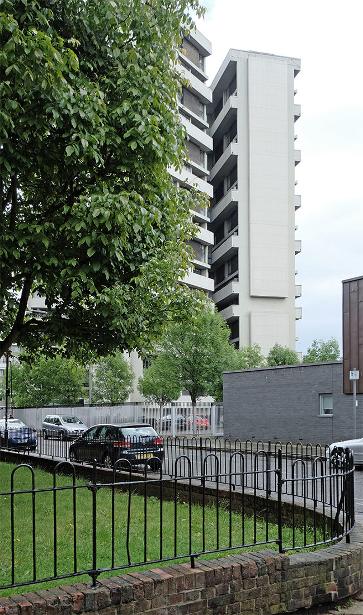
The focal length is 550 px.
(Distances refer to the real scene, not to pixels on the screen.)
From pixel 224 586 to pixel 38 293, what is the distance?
683 cm

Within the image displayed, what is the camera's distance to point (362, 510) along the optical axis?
34.4 ft

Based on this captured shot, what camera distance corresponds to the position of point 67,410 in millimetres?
43844

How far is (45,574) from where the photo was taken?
5.34 m

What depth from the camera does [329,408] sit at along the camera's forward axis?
24984mm

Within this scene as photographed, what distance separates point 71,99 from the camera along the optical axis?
7.77m

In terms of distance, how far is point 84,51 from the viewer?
9.50 m

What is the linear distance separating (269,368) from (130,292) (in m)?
19.2

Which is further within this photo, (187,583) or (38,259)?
(38,259)

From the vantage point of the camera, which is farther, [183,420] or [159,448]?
[183,420]

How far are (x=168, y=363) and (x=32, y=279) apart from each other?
107 ft

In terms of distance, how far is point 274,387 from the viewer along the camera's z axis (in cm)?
2722

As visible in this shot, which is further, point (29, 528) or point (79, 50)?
point (79, 50)

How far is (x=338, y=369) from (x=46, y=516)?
18744 mm

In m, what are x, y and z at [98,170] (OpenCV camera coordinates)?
(-1.42, -2.32, 9.30)

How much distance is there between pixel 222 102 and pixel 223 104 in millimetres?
1141

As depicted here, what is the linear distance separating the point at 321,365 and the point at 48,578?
22040mm

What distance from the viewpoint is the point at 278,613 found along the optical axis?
17.6 feet

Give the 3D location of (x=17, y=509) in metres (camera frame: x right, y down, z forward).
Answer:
(-2.60, 3.19, 8.66)

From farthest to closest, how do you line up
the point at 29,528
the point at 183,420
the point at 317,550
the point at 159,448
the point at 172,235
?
1. the point at 183,420
2. the point at 159,448
3. the point at 172,235
4. the point at 29,528
5. the point at 317,550

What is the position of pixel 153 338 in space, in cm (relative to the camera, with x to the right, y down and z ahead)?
(-61, 68, 1200)

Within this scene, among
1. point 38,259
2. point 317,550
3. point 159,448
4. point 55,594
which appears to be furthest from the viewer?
point 159,448

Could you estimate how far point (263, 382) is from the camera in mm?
27938
